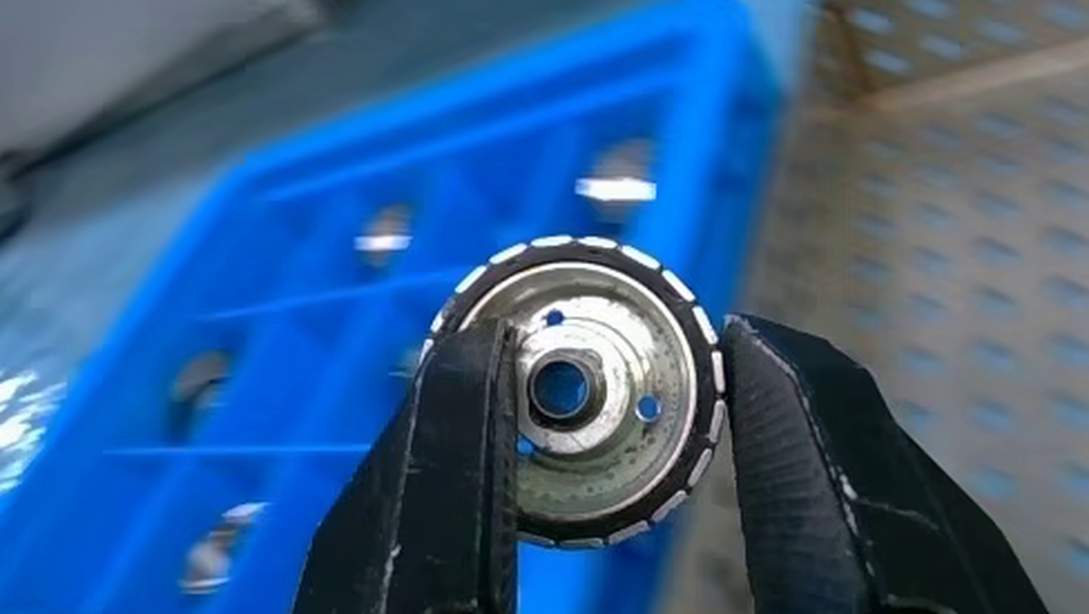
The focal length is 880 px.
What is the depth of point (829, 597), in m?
0.065
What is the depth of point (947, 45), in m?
0.238
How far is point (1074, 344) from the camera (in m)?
0.181
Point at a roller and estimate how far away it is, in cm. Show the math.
Location: (588, 394)
Edges: (518, 247), (663, 517)
Span in pixels = sqrt((663 - 518)**2 + (517 - 247)**2) = 306 px
Actual span ~ 3.5 cm
Distance = focal length * actual span / span in pixels = 880 * 3.5 / 306 = 10.1 cm
